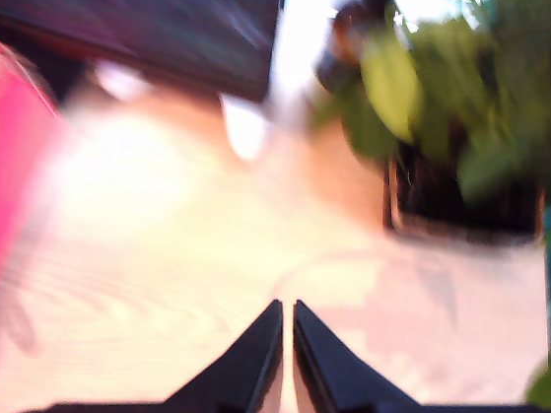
Range to the point at (209, 158)? Answer in a sentence.
Its depth is about 402 millimetres.
How far apart are the point at (209, 158) and the point at (276, 88) in real space, point to point? Tell me briefly.
approx 99 millimetres
What's the depth of the point at (234, 61) in this frame? Tell me briefly.
280 millimetres.
810 millimetres — is the point at (276, 88) closer than that to the camera?
Yes
What's the z-distance of the point at (52, 43) from the camera? Answer in a sentence.
I'd say 297 millimetres.
